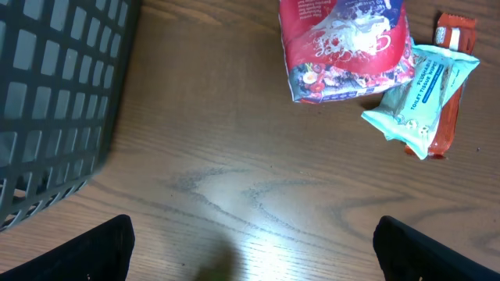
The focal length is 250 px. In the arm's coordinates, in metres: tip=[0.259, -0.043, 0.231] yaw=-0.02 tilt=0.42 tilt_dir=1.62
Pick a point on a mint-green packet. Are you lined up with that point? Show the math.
Mint-green packet: pixel (405, 116)
Spot straight below the gripper: (256, 160)
Offset right in the picture ≈ 0.164 m
Offset up in the picture ≈ 0.056 m
Picture right, in the arm's axes = (cos(yaw), sin(yaw)) = (cos(-0.02), sin(-0.02)) = (1.000, -0.020)
Picture up, in the arm's axes = (-sin(yaw), cos(yaw)) = (0.020, 1.000)
Move = offset right · picture right + offset up · picture up = 0.164 · (1.000, -0.020) + 0.056 · (0.020, 1.000) = (0.165, 0.053) m
Target = tip + move = (0.259, -0.043) + (0.165, 0.053) = (0.424, 0.010) m
Distance to move = √(0.165² + 0.053²) = 0.173 m
Lined up (within 0.02 m)? 0.173 ≥ 0.02, so no
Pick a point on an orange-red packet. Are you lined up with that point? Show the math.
Orange-red packet: pixel (455, 30)
Spot straight below the gripper: (256, 160)
Offset right in the picture ≈ 0.233 m
Offset up in the picture ≈ 0.161 m
Picture right, in the arm's axes = (cos(yaw), sin(yaw)) = (cos(-0.02), sin(-0.02)) = (1.000, -0.020)
Picture up, in the arm's axes = (-sin(yaw), cos(yaw)) = (0.020, 1.000)
Move = offset right · picture right + offset up · picture up = 0.233 · (1.000, -0.020) + 0.161 · (0.020, 1.000) = (0.236, 0.156) m
Target = tip + move = (0.259, -0.043) + (0.236, 0.156) = (0.495, 0.113) m
Distance to move = √(0.236² + 0.156²) = 0.283 m
Lined up (within 0.02 m)? 0.283 ≥ 0.02, so no
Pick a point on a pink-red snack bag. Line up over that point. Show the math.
Pink-red snack bag: pixel (348, 42)
Spot straight below the gripper: (256, 160)
Offset right in the picture ≈ 0.093 m
Offset up in the picture ≈ 0.132 m
Picture right, in the arm's axes = (cos(yaw), sin(yaw)) = (cos(-0.02), sin(-0.02)) = (1.000, -0.020)
Picture up, in the arm's axes = (-sin(yaw), cos(yaw)) = (0.020, 1.000)
Move = offset right · picture right + offset up · picture up = 0.093 · (1.000, -0.020) + 0.132 · (0.020, 1.000) = (0.096, 0.130) m
Target = tip + move = (0.259, -0.043) + (0.096, 0.130) = (0.355, 0.087) m
Distance to move = √(0.096² + 0.130²) = 0.162 m
Lined up to begin with (within 0.02 m)? 0.162 ≥ 0.02, so no
